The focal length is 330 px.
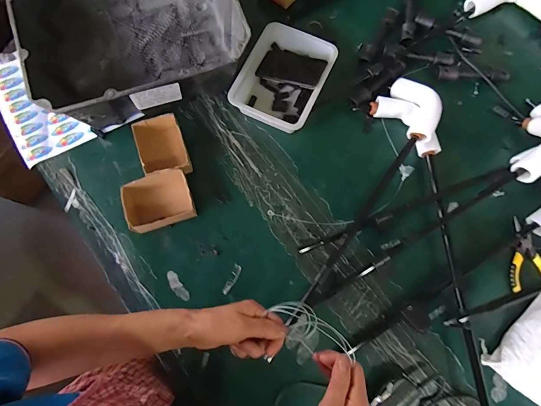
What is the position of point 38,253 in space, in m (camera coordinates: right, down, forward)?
(-1.072, 0.235, 1.510)

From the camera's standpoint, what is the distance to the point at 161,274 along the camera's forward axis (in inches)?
27.08

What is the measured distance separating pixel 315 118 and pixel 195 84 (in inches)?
11.63

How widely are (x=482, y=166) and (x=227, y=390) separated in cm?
73.8

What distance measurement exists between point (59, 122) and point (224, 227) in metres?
0.468

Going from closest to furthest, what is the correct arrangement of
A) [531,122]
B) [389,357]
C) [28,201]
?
[389,357]
[531,122]
[28,201]

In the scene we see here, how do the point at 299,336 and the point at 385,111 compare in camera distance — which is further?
the point at 385,111

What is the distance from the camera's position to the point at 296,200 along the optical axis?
0.731m

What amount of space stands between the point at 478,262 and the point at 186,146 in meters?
0.678

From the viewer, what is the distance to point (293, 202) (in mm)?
730

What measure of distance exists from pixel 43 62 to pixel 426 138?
2.667 feet

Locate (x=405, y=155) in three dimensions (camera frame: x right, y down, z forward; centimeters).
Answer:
(27.9, -9.8, 68.1)

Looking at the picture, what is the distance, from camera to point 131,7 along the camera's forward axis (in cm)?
86.7

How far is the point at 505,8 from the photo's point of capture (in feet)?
2.755

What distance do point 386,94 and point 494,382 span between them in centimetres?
64.1

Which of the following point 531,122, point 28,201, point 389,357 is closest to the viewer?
point 389,357

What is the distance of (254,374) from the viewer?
2.104 ft

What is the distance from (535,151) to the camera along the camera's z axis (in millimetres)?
651

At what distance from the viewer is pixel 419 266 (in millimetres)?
703

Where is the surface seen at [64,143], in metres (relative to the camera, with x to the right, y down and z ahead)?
(-0.476, -0.138, 0.757)

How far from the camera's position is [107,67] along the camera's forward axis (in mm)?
810

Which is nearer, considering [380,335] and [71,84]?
[380,335]

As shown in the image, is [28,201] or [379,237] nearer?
[379,237]
